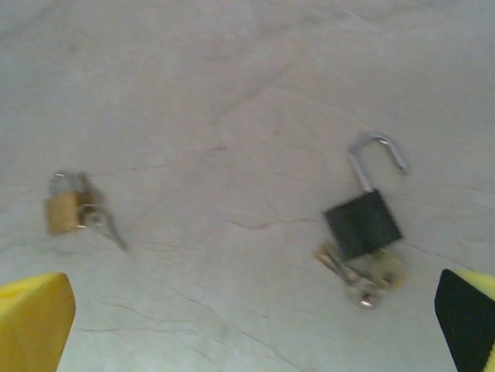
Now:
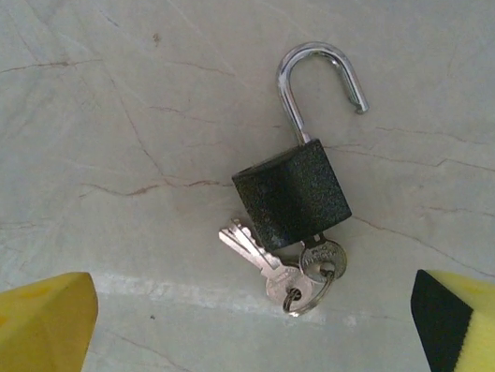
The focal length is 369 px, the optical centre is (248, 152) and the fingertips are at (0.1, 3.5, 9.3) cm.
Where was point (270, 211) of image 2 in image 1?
[346, 235]
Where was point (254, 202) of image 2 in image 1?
[336, 229]
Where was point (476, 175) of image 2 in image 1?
[494, 215]
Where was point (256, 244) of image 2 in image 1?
[338, 259]
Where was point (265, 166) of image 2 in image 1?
[342, 206]
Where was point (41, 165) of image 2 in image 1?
[202, 209]
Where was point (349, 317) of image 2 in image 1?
[408, 316]
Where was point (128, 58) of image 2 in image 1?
[259, 145]
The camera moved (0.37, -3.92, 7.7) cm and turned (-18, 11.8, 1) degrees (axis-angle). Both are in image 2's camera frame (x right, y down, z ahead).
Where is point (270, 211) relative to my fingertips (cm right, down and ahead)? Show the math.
Same point in image 1: (346, 235)
Lens distortion: small
Without the rotation = (346, 235) rotated by (18, -11.8, -1) degrees = (267, 115)
Shift in y = 115 - 211 = -96 px
Pixels from centre = 115 - 152 = -37 px
Depth = (focal length * move down - pixels from centre * move ahead) / shift = (369 * (-3.92) - (-37) * 7.7) / (-96) = (-1446.48 - (-284.9)) / (-96) = -1161.58 / (-96) = 12.1 cm
Right of the camera = (x - centre x) * depth / focal length = (270 - 248) * 12.1 / 369 = 0.7 cm
Down from the camera = (y - centre y) * depth / focal length = (211 - 152) * 12.1 / 369 = 1.9 cm
Offset = (right, down, depth) - fingertips = (0.7, 1.9, 12.1) - (0.1, 3.5, 9.3) = (0.6, -1.6, 2.8) cm
Is that point where the fingertips would close? no
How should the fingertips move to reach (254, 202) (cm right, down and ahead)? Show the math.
Same point in image 1: (336, 229)
Lens distortion: small
Without the rotation = (336, 229) rotated by (18, -11.8, -1) degrees = (257, 110)
Shift in y = 110 - 202 = -92 px
Pixels from centre = 110 - 152 = -42 px
Depth = (focal length * move down - pixels from centre * move ahead) / shift = (369 * (-3.92) - (-42) * 7.7) / (-92) = (-1446.48 - (-323.4)) / (-92) = -1123.08 / (-92) = 12.2 cm
Right of the camera = (x - centre x) * depth / focal length = (254 - 248) * 12.2 / 369 = 0.2 cm
Down from the camera = (y - centre y) * depth / focal length = (202 - 152) * 12.2 / 369 = 1.7 cm
Offset = (right, down, depth) - fingertips = (0.2, 1.7, 12.2) - (0.1, 3.5, 9.3) = (0.1, -1.8, 2.9) cm
Is that point where the fingertips would close? no
